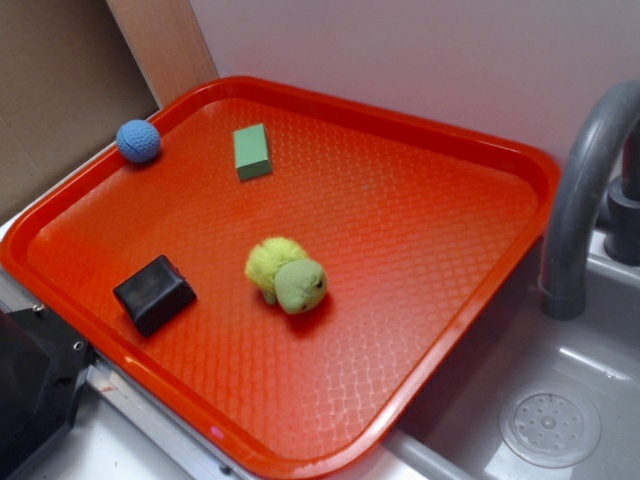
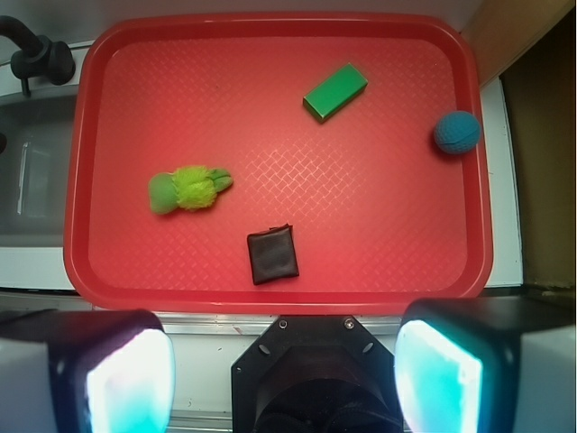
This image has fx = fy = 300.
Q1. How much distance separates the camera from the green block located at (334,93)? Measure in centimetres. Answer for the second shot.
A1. 30.0 cm

